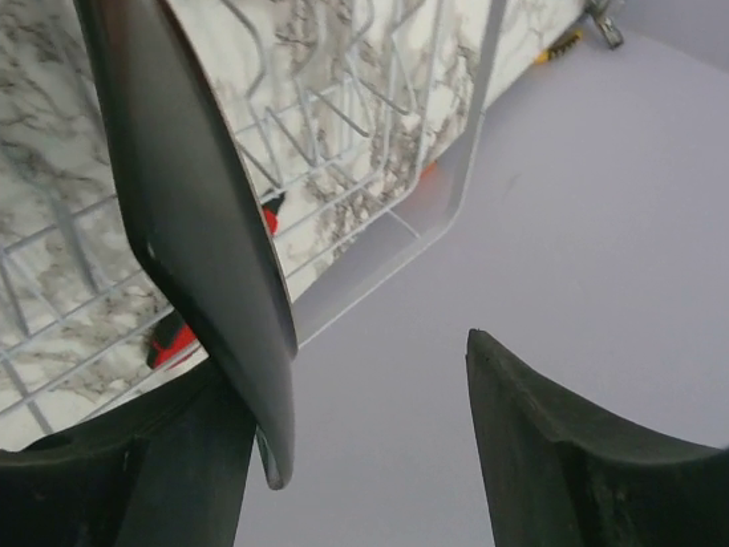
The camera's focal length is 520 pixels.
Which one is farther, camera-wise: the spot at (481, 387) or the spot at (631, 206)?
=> the spot at (631, 206)
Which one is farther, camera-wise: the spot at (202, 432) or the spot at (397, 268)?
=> the spot at (397, 268)
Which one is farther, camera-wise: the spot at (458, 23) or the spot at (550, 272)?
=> the spot at (550, 272)
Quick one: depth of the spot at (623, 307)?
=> 483 mm
